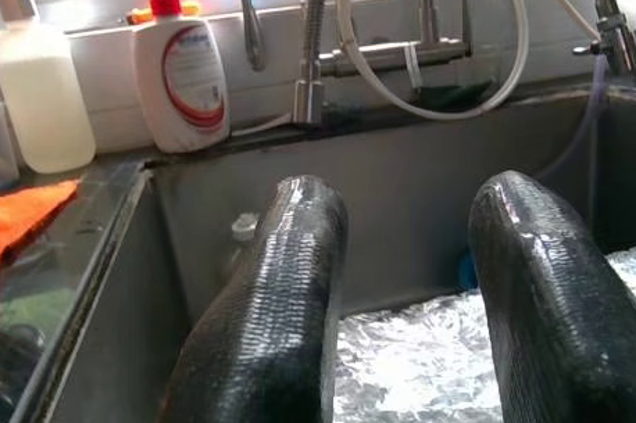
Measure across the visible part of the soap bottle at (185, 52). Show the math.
True span ~ 8.2 cm
Endpoints: (133, 65), (215, 45)
Span in pixels = sqrt((215 - 133)**2 + (65 - 45)**2) = 84 px
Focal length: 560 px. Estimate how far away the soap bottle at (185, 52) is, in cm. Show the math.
Depth = focal length * true span / span in pixels = 560 * 8.2 / 84 = 54.7 cm
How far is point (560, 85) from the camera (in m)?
0.672
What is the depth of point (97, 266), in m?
0.336
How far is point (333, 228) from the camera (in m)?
0.085
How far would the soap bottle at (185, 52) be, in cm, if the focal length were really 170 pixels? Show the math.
Depth = focal length * true span / span in pixels = 170 * 8.2 / 84 = 16.6 cm
